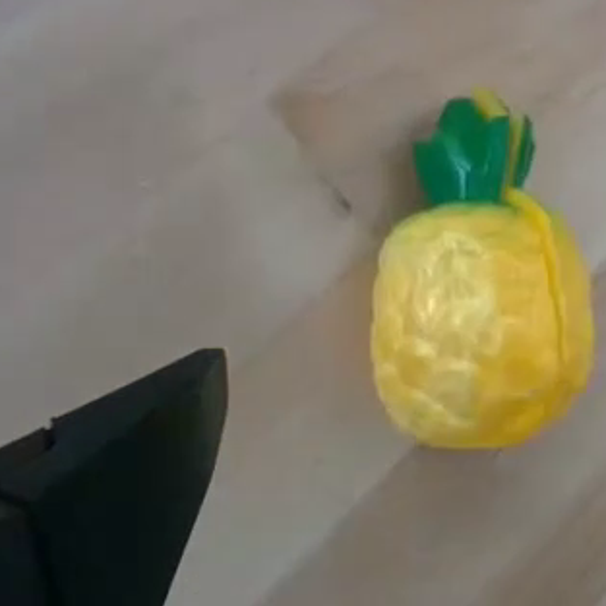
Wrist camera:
Confirm or deny: the yellow pineapple at (481, 308) is wider than 2.1 cm.
a. Yes
b. No
a

Tell me the actual length of the yellow pineapple at (481, 308).
a. 14.1 cm
b. 7.9 cm
b

